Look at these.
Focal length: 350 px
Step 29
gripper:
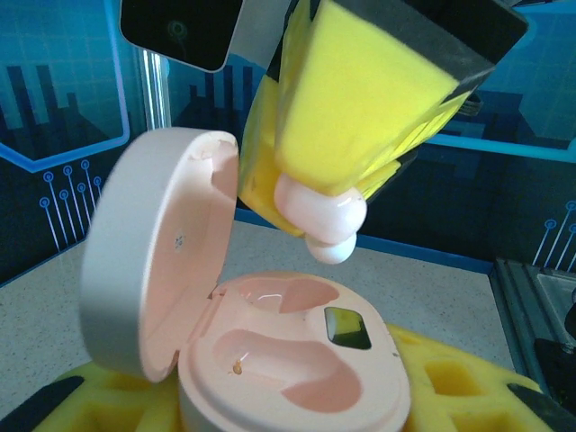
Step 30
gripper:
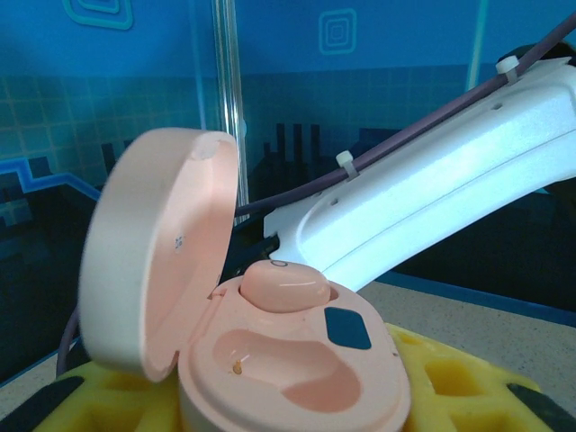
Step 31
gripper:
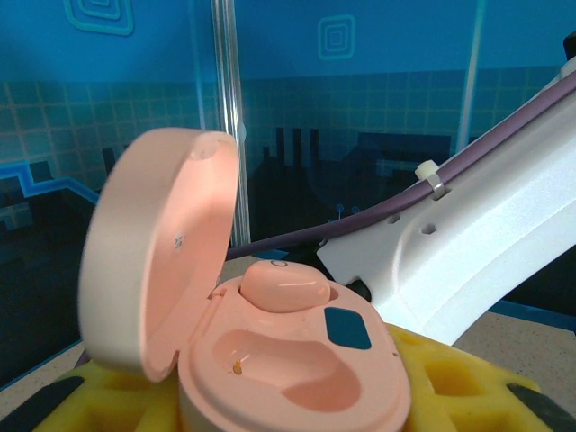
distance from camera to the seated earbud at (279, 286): 87 millimetres.
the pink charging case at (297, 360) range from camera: 70 millimetres.
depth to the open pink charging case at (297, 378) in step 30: 61 millimetres.
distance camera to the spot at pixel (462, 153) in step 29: 598 millimetres.
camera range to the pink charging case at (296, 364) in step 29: 62 millimetres.
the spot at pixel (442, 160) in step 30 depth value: 171 millimetres.
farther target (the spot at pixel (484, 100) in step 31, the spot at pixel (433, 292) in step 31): The spot at pixel (484, 100) in step 31.
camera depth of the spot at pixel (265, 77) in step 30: 763 millimetres.
